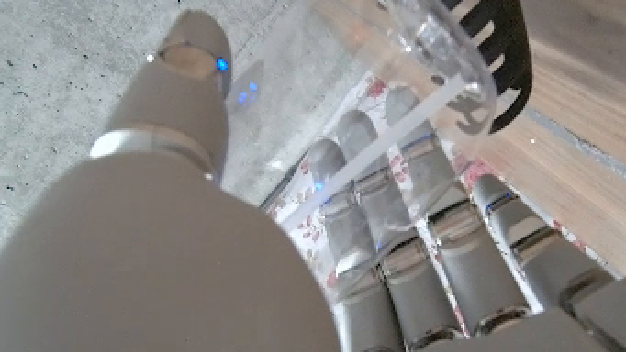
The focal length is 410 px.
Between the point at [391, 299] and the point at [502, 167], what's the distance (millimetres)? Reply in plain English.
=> Between the point at [391, 299] and the point at [502, 167], the distance is 442 mm.
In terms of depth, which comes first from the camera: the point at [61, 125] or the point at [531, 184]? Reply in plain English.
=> In the comparison between the point at [61, 125] and the point at [531, 184], the closer to the camera is the point at [531, 184].
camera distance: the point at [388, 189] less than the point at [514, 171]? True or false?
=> true
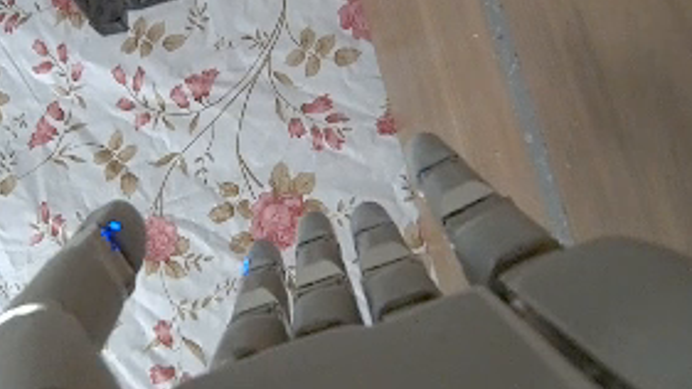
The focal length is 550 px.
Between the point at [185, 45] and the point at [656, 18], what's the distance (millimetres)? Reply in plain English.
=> Between the point at [185, 45] and the point at [656, 18], the distance is 469 mm.
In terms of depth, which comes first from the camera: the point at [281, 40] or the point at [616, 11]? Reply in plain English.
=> In the comparison between the point at [281, 40] and the point at [616, 11], the closer to the camera is the point at [616, 11].
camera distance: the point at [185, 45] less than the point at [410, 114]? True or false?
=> false
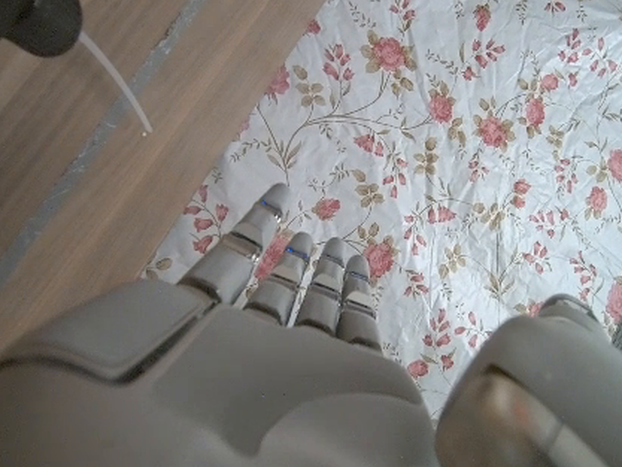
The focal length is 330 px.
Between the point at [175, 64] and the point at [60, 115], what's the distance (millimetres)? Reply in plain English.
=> Between the point at [175, 64] and the point at [60, 115], the distance is 104 mm.
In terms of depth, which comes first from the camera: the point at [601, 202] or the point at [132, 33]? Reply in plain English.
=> In the comparison between the point at [601, 202] and the point at [132, 33], the closer to the camera is the point at [132, 33].
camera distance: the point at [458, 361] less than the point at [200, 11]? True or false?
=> false
